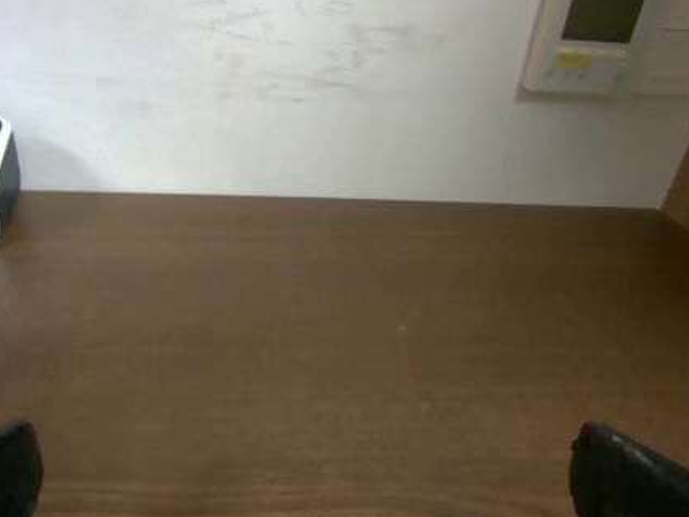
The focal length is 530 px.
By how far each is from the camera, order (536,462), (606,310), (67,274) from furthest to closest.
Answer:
(606,310) → (67,274) → (536,462)

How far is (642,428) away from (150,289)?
37.5cm

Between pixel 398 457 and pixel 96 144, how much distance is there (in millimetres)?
466

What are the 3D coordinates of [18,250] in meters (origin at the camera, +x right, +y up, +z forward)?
(-0.298, 0.007, 0.458)

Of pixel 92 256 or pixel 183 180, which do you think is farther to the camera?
pixel 183 180

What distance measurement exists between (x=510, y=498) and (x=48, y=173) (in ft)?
1.820

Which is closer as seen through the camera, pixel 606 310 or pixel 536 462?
pixel 536 462

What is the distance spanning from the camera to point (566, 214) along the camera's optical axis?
2.273 feet

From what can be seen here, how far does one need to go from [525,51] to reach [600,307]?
300mm

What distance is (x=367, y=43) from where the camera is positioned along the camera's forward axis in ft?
1.873

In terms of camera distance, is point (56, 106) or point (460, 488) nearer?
point (460, 488)

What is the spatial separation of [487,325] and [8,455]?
0.406 metres

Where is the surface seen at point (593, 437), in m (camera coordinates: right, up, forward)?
(0.042, -0.030, 0.092)

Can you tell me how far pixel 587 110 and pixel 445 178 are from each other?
0.608 feet

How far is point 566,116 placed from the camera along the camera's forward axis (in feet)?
2.161

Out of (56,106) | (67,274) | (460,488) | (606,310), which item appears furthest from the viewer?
(56,106)

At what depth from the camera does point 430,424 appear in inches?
13.35

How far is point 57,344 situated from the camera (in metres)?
0.356

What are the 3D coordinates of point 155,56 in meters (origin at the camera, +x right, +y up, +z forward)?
(-0.198, 0.211, 0.535)

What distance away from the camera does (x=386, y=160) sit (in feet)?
2.102

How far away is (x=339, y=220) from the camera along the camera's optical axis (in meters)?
0.597

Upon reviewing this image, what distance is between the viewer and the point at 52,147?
1.829 feet

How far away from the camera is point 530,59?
613mm
